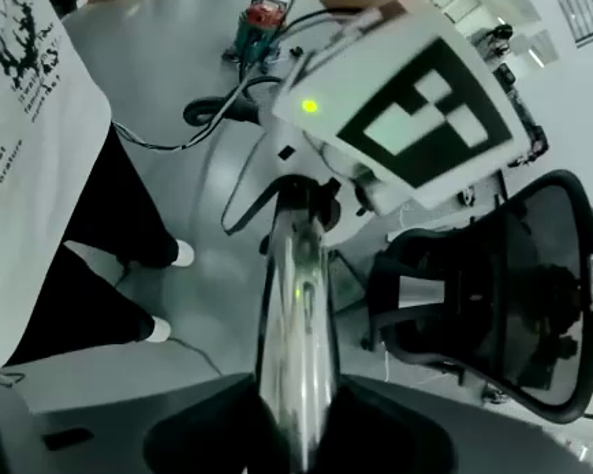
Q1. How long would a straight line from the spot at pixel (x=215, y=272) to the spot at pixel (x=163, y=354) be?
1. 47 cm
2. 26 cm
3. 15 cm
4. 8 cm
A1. 1. 47 cm

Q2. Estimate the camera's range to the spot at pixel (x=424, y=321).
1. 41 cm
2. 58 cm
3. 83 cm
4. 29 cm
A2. 2. 58 cm

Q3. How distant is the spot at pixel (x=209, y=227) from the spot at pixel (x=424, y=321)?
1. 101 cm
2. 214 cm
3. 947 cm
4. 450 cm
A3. 1. 101 cm

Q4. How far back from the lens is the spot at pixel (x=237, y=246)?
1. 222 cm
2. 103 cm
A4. 2. 103 cm

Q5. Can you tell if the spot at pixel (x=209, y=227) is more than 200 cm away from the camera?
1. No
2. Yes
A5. 1. No

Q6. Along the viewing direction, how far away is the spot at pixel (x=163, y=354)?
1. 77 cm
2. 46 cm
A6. 1. 77 cm

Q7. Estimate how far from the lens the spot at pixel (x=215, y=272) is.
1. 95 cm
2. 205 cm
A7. 1. 95 cm

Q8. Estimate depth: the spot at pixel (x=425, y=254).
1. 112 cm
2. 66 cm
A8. 2. 66 cm

